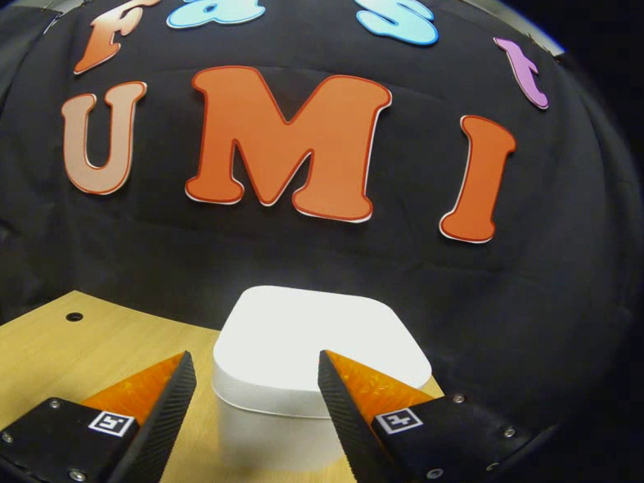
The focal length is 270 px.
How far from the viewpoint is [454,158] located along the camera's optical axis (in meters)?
0.421

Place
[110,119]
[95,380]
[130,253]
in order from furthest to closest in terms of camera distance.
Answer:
[130,253]
[110,119]
[95,380]

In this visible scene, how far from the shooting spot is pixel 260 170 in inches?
15.85

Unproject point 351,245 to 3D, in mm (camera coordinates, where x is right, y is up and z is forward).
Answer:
(55, -7, 478)

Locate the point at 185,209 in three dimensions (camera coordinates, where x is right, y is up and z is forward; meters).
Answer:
(-0.246, 0.069, 0.427)

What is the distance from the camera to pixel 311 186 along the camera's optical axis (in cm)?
42.0

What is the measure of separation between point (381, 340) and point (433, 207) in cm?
31.7

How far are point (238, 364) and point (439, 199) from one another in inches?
17.45

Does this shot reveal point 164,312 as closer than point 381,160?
No

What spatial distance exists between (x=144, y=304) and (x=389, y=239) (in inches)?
23.38

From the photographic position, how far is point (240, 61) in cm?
32.4

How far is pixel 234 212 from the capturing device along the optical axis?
1.429 ft

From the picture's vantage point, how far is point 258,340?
20.7 cm

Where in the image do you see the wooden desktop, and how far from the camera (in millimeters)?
(54,360), 255 millimeters

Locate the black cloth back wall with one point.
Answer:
(545, 327)

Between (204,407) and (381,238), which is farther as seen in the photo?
(381,238)

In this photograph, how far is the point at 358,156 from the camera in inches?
15.93

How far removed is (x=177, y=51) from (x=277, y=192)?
0.368m

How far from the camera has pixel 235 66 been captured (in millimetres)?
325
